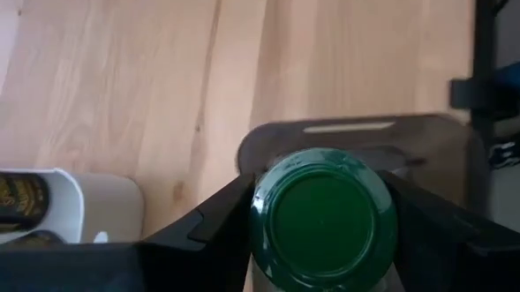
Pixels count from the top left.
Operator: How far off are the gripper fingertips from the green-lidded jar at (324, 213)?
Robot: about 2.8 centimetres
